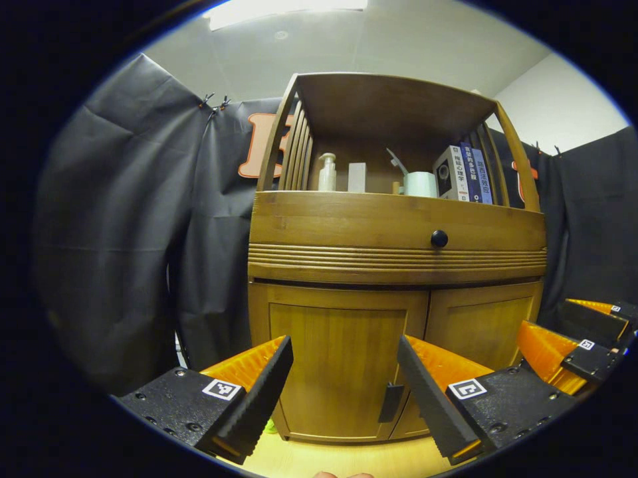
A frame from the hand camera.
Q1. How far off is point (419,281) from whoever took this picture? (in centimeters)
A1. Roughly 27.1 centimeters.

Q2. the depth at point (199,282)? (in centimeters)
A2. Roughly 64.1 centimeters.

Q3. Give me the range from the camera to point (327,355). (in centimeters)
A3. Roughly 29.5 centimeters.

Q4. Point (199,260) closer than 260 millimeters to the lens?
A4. No.

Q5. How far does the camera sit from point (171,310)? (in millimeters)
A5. Roughly 555 millimeters.

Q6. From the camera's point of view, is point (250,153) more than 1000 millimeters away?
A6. No.

